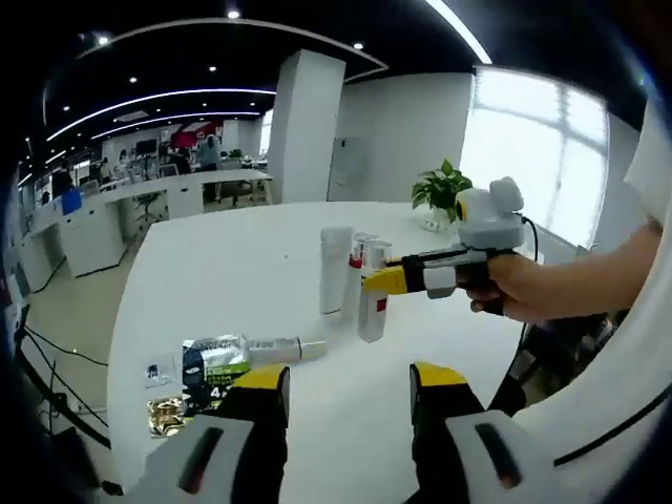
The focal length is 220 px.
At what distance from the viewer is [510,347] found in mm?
387

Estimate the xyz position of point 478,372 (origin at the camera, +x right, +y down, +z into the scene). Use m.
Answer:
(0.248, 0.199, 0.328)

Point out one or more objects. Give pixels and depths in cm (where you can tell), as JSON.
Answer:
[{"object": "green-and-black snack packet", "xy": [210, 358], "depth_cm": 28.4}, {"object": "small gold wrapper", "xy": [166, 417]}]

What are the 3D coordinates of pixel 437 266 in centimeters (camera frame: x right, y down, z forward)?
(8.8, 0.0, 20.2)

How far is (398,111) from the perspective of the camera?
2.485m

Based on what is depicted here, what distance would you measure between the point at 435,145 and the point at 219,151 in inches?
138.46

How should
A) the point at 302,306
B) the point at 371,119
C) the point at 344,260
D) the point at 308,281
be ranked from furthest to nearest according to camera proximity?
the point at 371,119 → the point at 308,281 → the point at 302,306 → the point at 344,260

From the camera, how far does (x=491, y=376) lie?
31.7 centimetres

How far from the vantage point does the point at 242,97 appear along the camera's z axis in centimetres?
398.6

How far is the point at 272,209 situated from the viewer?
1.022 metres

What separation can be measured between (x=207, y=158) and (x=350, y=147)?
2540 millimetres

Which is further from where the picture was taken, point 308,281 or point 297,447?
point 308,281

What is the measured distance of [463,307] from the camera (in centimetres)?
51.7

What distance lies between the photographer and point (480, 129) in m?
1.785

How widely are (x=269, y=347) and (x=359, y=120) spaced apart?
369.6 cm

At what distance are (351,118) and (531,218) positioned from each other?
3090mm

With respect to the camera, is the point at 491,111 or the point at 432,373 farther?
the point at 491,111

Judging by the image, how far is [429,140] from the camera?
228.5cm
